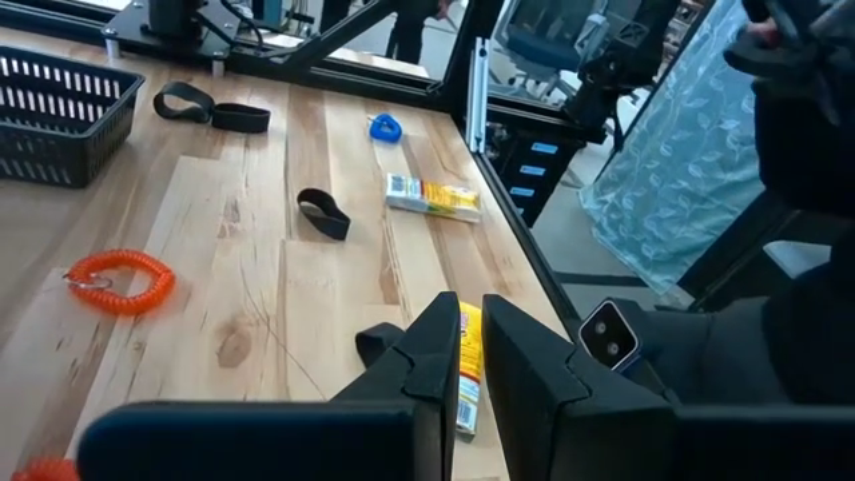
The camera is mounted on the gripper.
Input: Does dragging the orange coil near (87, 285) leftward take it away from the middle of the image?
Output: yes
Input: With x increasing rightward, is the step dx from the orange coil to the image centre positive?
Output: yes
